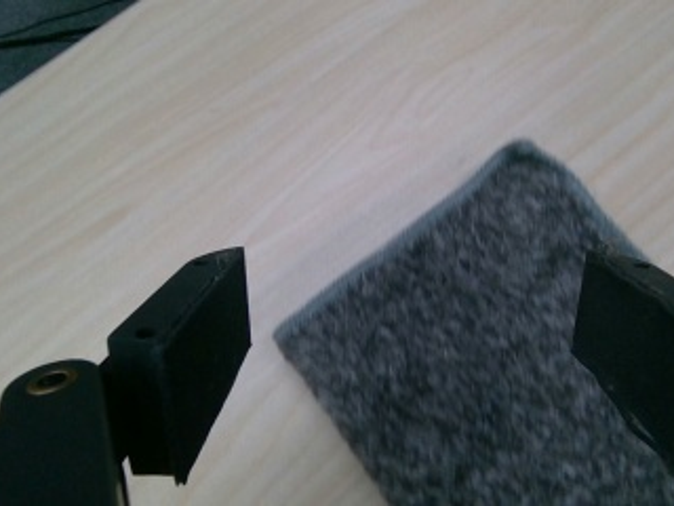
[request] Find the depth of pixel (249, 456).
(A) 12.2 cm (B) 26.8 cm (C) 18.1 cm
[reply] C
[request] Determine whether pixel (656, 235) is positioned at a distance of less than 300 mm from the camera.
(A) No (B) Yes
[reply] B
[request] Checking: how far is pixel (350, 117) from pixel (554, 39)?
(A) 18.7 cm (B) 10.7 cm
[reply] B
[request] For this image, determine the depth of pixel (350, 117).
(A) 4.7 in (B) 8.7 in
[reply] B
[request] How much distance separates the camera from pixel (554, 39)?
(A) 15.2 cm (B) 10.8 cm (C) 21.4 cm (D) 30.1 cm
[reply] C
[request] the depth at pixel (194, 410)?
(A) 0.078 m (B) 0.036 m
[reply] A
